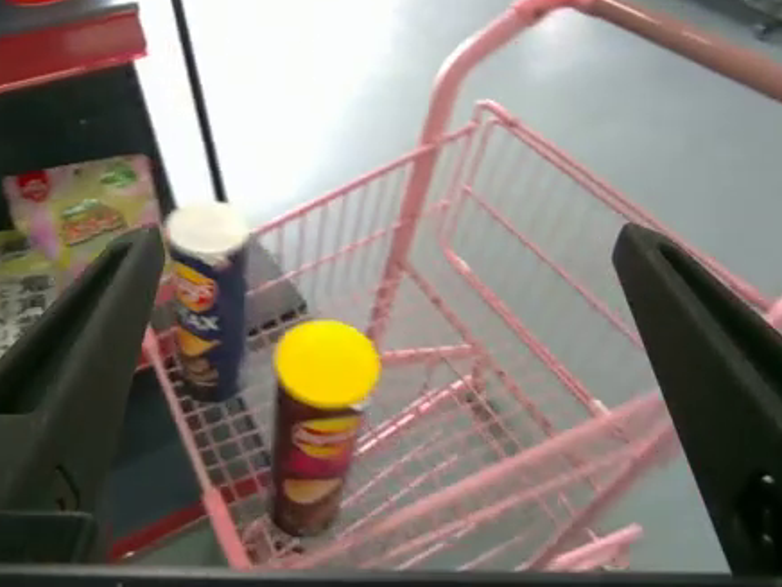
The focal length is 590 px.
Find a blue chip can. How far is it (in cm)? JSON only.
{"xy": [208, 234], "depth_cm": 48.3}
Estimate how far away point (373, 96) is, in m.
2.250
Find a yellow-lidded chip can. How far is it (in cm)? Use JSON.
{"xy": [329, 363], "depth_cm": 39.3}
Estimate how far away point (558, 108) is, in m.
2.128
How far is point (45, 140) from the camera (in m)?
0.884
